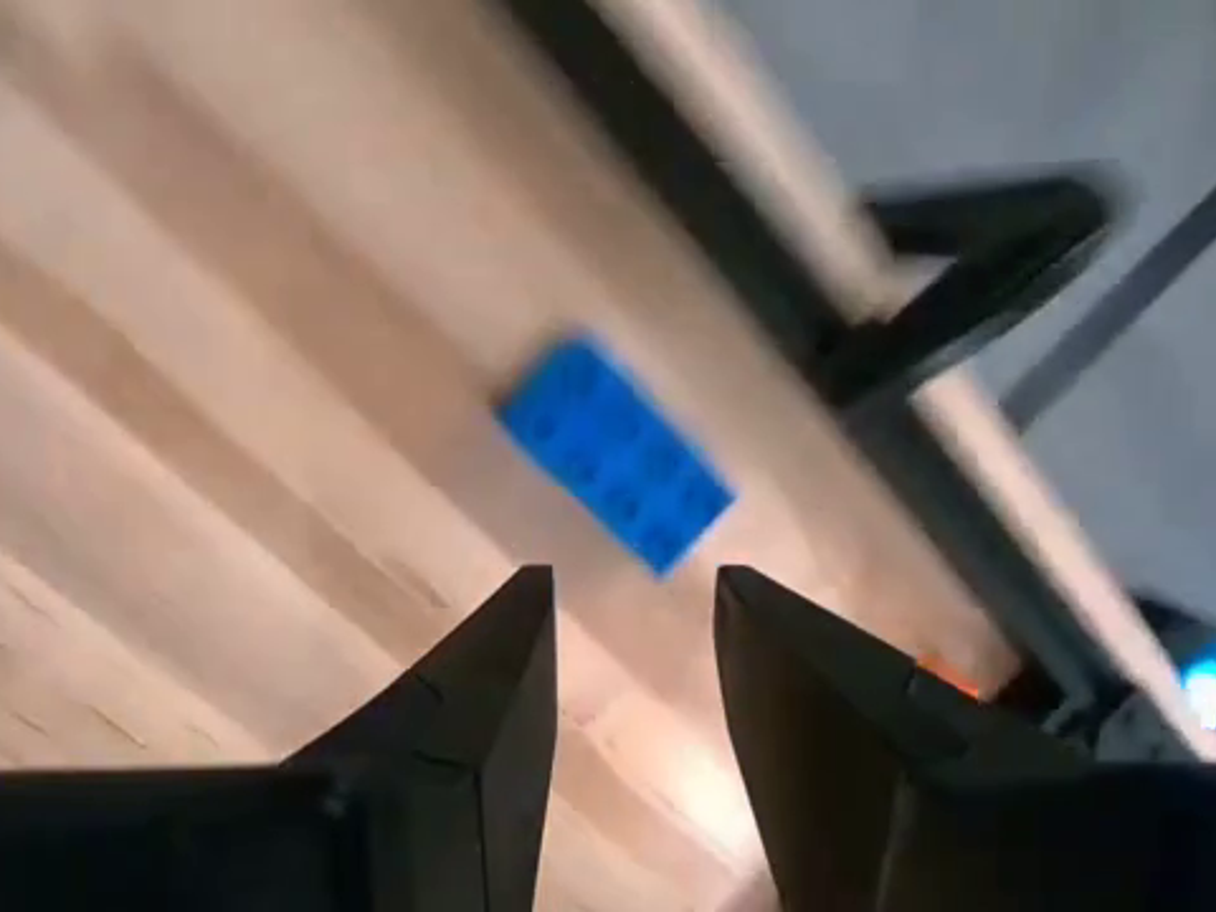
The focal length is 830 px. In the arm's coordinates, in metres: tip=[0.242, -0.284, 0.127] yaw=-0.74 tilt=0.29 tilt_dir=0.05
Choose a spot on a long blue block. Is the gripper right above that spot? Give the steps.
Long blue block: at (611, 454)
Where the gripper would land: (513, 454)
Error right in the picture ≈ 0.024 m
Error up in the picture ≈ 0.002 m
Picture right, in the arm's axes = (cos(yaw), sin(yaw)) = (cos(-0.74), sin(-0.74)) = (0.738, -0.674)
Picture up, in the arm's axes = (-sin(yaw), cos(yaw)) = (0.674, 0.738)
Move = error right * picture right + error up * picture up = 0.024 * (0.738, -0.674) + 0.002 * (0.674, 0.738) = (0.019, -0.015) m
Target = tip + move = (0.242, -0.284) + (0.019, -0.015) = (0.261, -0.299) m
Distance to move = sqrt(0.019^2 + (-0.015)^2) = 0.024 m
Lined up (within 0.02 m)? 0.024 >= 0.02, so no
